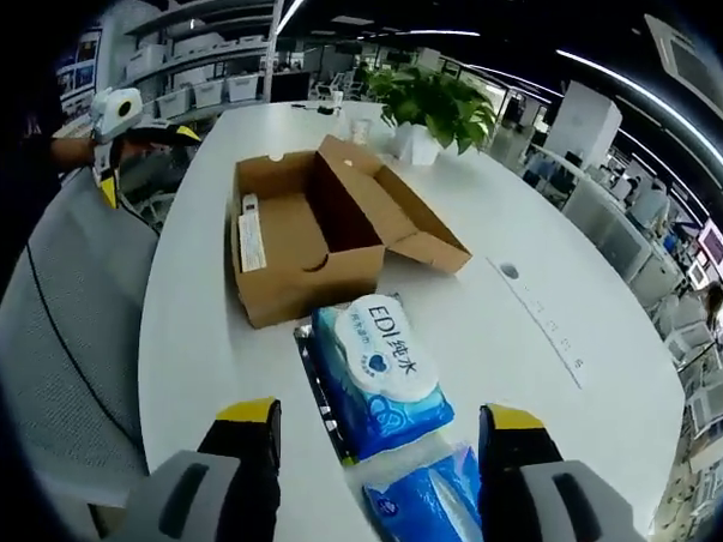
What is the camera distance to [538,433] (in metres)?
0.063

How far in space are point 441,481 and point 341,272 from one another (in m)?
0.212

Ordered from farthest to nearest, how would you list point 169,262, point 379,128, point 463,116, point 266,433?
point 379,128, point 463,116, point 169,262, point 266,433

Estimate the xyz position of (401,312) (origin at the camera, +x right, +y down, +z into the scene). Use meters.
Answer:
(0.038, 0.039, 0.237)

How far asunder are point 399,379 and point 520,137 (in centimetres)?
637.3

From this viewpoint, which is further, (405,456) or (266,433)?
(405,456)

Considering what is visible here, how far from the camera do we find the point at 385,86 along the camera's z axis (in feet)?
1.840

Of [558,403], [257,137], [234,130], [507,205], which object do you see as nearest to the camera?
[558,403]

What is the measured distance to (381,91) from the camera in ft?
1.874

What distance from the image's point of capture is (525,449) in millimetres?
57

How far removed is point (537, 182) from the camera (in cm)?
317.7

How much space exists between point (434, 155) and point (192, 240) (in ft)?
2.168

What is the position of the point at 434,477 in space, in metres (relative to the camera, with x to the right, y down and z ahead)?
(0.051, 0.153, 0.135)

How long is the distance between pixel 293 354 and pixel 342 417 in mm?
90

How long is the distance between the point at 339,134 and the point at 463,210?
1.784 feet

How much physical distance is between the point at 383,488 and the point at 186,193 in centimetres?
62.5

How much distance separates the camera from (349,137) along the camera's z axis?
0.803m

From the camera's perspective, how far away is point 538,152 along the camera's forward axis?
302.2cm

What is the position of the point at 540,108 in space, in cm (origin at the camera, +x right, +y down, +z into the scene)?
(389.8, -382.0, 377.0)

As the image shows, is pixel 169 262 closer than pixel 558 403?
No

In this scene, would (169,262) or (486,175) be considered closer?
(169,262)

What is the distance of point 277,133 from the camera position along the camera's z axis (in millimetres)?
776

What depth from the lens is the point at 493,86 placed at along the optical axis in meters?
4.356
